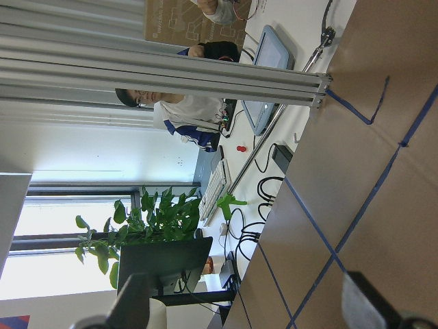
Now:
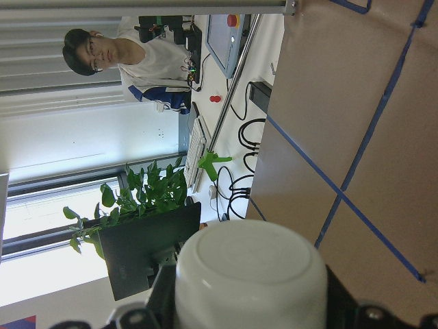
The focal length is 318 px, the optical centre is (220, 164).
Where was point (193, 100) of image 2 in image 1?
[220, 144]
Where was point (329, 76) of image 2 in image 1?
[338, 161]
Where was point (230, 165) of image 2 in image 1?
[244, 209]
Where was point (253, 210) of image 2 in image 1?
[259, 254]
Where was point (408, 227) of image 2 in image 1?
[381, 290]
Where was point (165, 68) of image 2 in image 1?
[200, 110]
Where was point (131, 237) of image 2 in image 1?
[147, 257]
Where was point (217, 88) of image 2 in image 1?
[244, 140]
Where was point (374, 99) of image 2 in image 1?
[368, 188]
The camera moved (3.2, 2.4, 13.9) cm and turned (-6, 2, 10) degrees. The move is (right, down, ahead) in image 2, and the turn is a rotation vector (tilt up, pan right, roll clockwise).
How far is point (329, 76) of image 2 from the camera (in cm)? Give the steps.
Same point in image 1: (338, 161)
Lens distortion: small
Without the rotation = (338, 161) rotated by (6, -2, -10) degrees = (321, 108)
Shift in y = 108 - 76 = 32 px
Pixels from centre = 108 - 164 = -56 px
Depth = (focal length · move down - pixels from centre · move ahead) / shift = (318 · 2.4 - (-56) · 13.9) / 32 = (763.2 - (-778.4)) / 32 = 1541.6 / 32 = 48.2 cm
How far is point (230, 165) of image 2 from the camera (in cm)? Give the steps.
Same point in image 1: (244, 209)
Lens distortion: small
Without the rotation = (244, 209) rotated by (6, -2, -10) degrees = (237, 172)
Shift in x = 237 - 230 = 7 px, too small to triangulate
Estimated depth ≈ 107.5 cm
